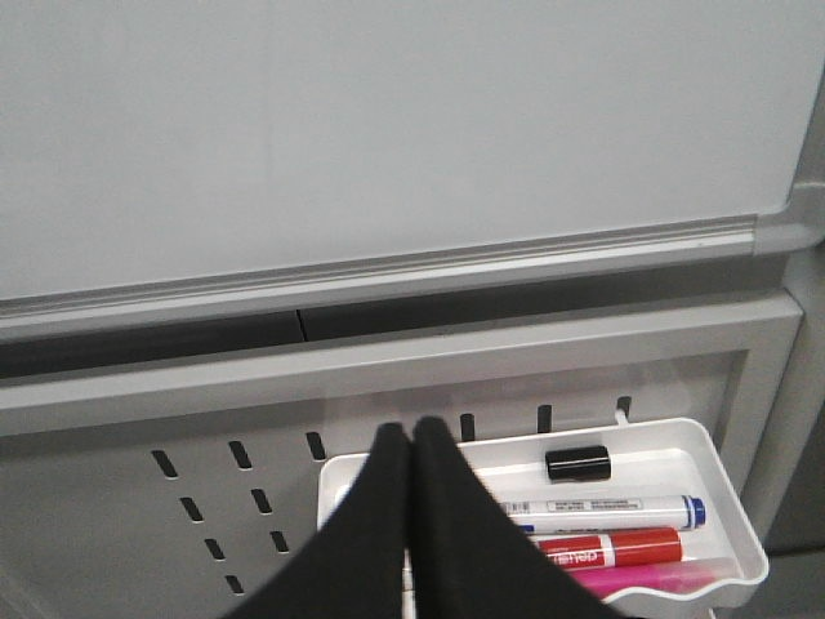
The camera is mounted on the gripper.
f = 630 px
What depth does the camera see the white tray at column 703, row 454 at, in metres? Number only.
0.370
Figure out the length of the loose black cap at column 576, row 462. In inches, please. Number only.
1.4
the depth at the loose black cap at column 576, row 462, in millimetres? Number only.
367
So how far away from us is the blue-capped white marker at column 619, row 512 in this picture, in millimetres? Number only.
349
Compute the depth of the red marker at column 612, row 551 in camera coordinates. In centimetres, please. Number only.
33.1
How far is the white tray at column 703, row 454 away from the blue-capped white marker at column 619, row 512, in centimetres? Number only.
6.5
